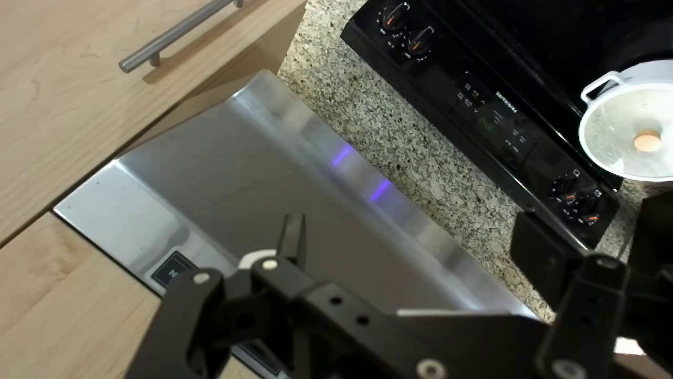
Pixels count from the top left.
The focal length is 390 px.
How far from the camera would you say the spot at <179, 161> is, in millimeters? 319
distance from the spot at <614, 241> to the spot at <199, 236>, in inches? 44.2
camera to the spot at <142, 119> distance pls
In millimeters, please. 382
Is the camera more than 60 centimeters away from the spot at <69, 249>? No
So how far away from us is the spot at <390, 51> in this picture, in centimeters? 82.9
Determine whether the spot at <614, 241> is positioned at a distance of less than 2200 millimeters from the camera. Yes
